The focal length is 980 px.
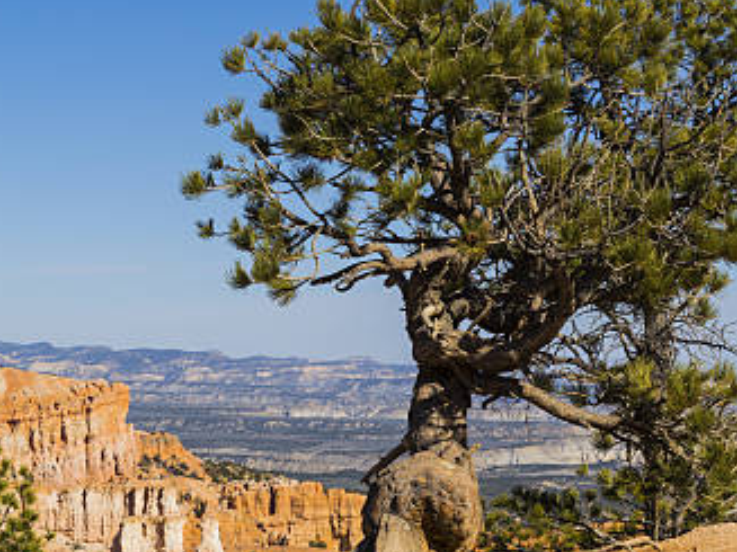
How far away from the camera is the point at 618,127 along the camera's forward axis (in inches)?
390

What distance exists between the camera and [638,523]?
1242 centimetres

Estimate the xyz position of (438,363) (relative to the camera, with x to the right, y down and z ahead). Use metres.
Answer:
(0.75, 0.93, 10.43)

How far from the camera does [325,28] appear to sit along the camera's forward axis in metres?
9.78

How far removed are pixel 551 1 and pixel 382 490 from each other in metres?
6.36

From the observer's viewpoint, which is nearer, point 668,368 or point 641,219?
point 641,219

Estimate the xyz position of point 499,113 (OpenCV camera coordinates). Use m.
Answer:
(1.27, -1.58, 9.51)

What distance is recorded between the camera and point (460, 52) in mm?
8791

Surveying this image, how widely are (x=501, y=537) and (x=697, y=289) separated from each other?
404 centimetres

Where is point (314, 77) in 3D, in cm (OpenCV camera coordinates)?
(-54, -197, 970)

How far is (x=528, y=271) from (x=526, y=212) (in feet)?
2.96

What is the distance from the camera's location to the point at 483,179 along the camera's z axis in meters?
9.20

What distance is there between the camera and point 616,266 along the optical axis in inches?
354

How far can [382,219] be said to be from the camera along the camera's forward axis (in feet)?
32.7

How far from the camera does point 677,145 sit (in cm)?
1020

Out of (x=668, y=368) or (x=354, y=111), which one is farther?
(x=668, y=368)

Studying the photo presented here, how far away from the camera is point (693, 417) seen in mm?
9560

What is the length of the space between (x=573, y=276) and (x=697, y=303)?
7.78ft

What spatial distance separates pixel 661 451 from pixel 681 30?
5.82 meters

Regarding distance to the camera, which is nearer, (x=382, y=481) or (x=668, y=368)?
(x=382, y=481)

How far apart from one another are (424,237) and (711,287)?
3.97 metres
